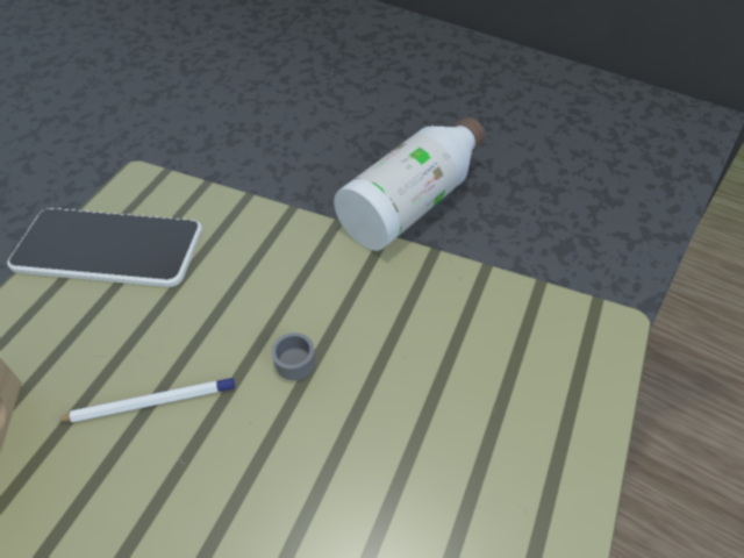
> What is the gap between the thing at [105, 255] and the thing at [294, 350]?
About 11.2 cm
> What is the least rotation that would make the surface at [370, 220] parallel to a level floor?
About 90°
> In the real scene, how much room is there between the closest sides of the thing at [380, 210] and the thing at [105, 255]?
About 12.0 cm
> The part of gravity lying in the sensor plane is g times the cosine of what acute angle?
About 50°
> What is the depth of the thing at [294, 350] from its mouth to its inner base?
About 1.5 cm
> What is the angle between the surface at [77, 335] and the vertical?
About 90°
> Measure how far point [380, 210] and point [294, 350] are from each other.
About 12.7 cm
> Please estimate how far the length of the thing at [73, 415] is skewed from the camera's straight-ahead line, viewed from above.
About 77°
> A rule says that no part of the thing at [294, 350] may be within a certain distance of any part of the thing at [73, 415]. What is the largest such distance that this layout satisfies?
About 3.1 cm
